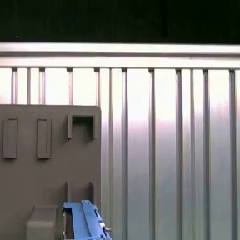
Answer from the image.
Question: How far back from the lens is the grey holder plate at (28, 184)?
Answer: I'd say 44.1 cm.

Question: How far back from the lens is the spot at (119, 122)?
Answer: I'd say 48.1 cm.

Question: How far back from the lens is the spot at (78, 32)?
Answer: I'd say 129.5 cm.

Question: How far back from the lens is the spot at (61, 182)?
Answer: I'd say 45.0 cm.

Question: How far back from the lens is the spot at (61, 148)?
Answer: I'd say 45.3 cm.

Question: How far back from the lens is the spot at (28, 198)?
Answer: I'd say 44.1 cm.

